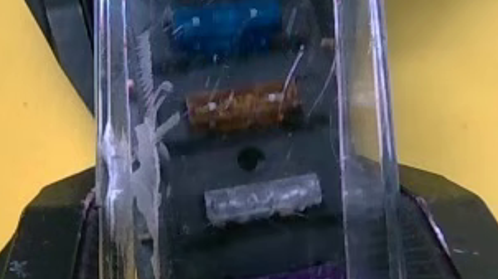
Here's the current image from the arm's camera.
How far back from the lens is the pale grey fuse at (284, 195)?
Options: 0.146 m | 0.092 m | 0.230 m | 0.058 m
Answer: 0.092 m
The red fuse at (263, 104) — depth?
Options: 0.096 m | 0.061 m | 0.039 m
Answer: 0.096 m
